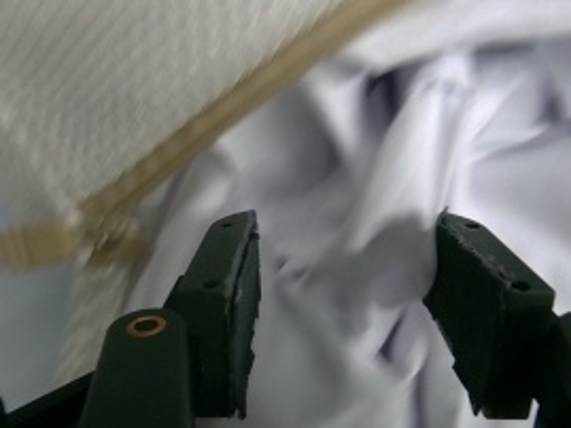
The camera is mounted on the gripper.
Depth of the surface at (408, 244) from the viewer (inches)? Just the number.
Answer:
3.5
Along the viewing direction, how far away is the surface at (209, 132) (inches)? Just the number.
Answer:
3.7
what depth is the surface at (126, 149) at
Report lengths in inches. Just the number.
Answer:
3.9
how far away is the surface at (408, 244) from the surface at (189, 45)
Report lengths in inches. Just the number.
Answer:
2.3
